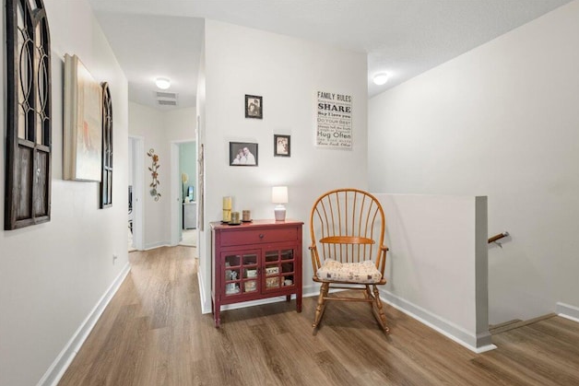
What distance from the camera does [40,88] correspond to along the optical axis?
1465 millimetres

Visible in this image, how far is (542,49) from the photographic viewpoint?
2551mm

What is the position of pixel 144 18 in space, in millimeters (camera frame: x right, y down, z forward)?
(-1341, -1609, 2538)

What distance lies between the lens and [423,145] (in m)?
3.89

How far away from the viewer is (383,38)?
2916mm

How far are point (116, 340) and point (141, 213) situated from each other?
3311mm

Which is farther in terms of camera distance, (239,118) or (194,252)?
(194,252)

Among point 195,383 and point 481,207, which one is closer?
point 195,383

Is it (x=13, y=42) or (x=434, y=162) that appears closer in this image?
(x=13, y=42)

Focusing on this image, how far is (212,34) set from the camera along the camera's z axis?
2.54 meters

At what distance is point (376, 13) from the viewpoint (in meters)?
2.50

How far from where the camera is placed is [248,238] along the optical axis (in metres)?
2.28

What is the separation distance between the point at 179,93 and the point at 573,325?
5.39 m

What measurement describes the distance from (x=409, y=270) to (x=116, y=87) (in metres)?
3.78

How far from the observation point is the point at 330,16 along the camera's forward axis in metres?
2.51

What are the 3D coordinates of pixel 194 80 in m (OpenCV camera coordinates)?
(-1.38, -1.63, 3.97)

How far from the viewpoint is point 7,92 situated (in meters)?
1.17

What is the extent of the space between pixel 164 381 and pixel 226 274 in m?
0.82

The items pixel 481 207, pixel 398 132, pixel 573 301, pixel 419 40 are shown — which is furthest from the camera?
pixel 398 132

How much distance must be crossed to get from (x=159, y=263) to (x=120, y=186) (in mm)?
1288

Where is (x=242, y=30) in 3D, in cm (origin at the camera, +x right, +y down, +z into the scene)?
(-45, -157, 266)

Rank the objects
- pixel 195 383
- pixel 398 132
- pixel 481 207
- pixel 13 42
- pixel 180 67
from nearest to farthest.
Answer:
pixel 13 42
pixel 195 383
pixel 481 207
pixel 180 67
pixel 398 132

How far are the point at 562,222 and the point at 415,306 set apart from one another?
150cm
